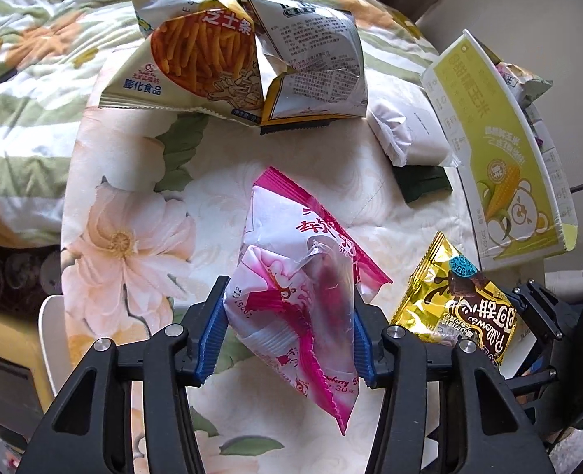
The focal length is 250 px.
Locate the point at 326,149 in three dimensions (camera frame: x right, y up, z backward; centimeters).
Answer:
(3.0, 7.3, -20.2)

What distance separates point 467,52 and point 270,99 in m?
0.288

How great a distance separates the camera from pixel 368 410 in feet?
0.549

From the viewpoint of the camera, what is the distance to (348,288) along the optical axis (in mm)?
91

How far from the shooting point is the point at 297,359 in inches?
3.77

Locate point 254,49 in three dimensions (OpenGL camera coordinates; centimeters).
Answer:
(-2.4, 12.1, -13.1)

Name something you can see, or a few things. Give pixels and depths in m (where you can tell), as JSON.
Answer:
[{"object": "flowered quilt", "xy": [19, 91]}, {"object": "grey chip bag", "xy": [315, 58], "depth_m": 0.141}, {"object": "cheese-stick bag", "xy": [200, 62], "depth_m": 0.120}, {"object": "flowered tablecloth", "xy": [130, 231], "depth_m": 0.136}, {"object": "white packet", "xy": [410, 132], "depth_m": 0.196}]

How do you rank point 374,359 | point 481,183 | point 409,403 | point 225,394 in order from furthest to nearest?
point 481,183
point 225,394
point 374,359
point 409,403

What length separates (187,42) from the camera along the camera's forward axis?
0.360 ft

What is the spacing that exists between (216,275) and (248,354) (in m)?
0.055

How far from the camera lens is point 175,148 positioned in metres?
0.156

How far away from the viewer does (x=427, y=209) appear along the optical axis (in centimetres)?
23.5

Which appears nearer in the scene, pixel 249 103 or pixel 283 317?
pixel 283 317

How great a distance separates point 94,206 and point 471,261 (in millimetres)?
371

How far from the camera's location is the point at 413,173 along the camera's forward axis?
0.729 feet

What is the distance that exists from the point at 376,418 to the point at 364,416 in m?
0.014

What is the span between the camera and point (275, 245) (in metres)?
0.093

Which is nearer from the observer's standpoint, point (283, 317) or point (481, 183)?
point (283, 317)
